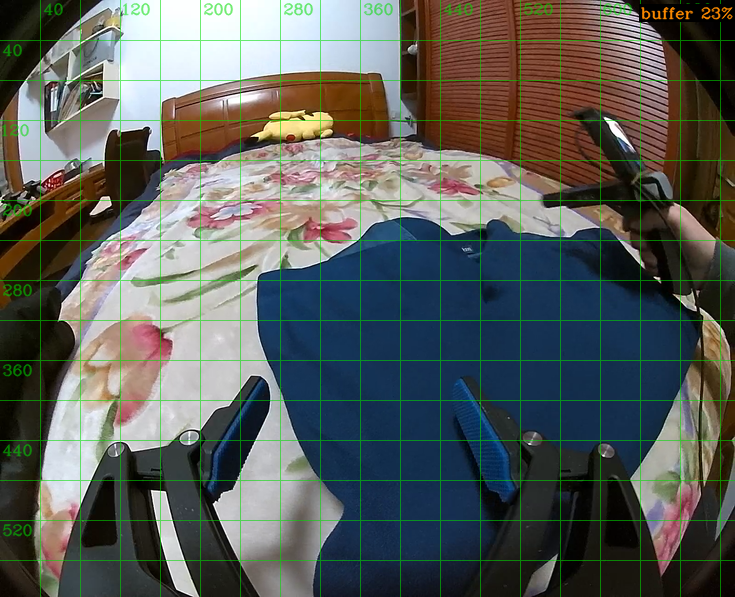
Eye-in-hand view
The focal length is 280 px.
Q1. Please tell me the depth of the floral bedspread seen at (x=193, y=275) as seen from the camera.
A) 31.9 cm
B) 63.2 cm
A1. A) 31.9 cm

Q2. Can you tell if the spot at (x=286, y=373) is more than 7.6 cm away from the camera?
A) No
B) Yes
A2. B) Yes

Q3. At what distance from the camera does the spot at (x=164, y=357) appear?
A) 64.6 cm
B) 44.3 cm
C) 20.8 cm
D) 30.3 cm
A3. C) 20.8 cm

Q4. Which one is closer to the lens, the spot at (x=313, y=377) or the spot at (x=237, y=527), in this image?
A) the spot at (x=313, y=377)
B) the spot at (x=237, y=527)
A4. B) the spot at (x=237, y=527)

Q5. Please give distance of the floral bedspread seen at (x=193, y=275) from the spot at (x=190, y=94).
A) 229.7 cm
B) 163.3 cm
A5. B) 163.3 cm

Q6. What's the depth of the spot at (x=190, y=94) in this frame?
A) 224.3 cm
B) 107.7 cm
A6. B) 107.7 cm

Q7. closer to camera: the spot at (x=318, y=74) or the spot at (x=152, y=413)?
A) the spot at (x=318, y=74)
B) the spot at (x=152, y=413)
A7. B) the spot at (x=152, y=413)

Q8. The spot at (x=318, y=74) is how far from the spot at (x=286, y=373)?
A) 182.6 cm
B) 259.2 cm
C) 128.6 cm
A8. A) 182.6 cm

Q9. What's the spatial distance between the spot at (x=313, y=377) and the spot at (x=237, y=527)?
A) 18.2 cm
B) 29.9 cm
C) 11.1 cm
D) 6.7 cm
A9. C) 11.1 cm

